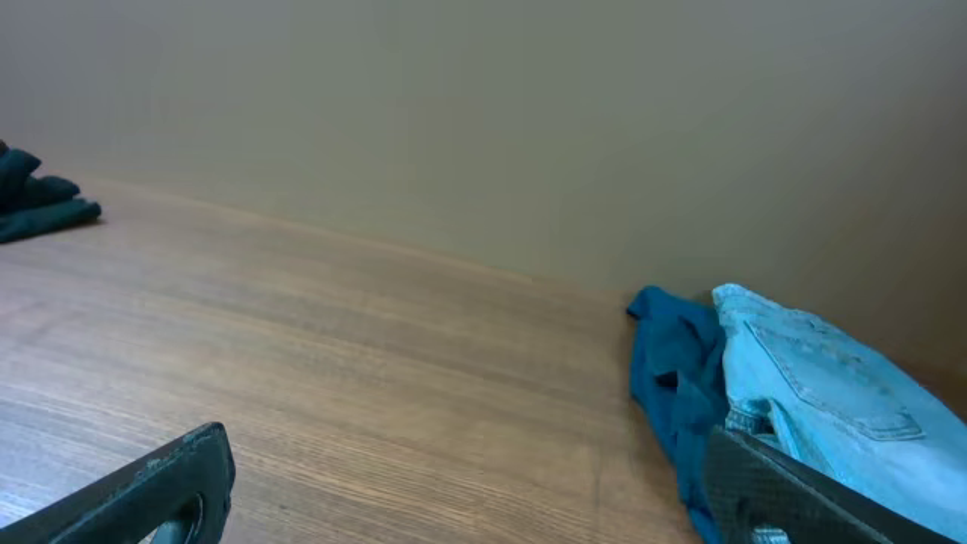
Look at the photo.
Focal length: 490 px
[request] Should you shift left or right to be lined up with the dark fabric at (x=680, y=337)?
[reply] right
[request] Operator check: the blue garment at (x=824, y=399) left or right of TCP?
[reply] right
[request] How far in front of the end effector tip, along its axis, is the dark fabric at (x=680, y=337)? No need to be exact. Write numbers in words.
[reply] thirty-three centimetres
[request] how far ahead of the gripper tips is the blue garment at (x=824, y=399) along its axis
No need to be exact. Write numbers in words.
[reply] twenty-five centimetres
